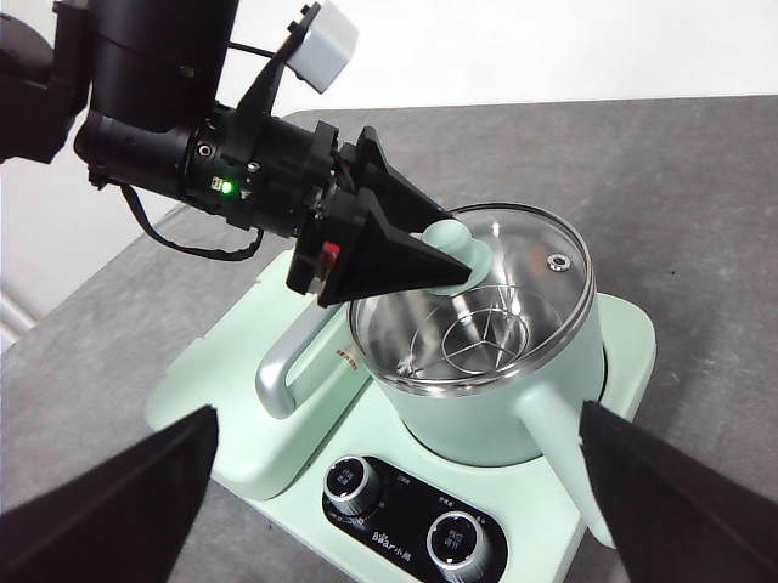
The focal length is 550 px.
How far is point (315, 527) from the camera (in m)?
0.360
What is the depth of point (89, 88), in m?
0.251
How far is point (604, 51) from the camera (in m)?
0.679
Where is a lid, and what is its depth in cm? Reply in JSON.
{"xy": [435, 345], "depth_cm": 36.5}
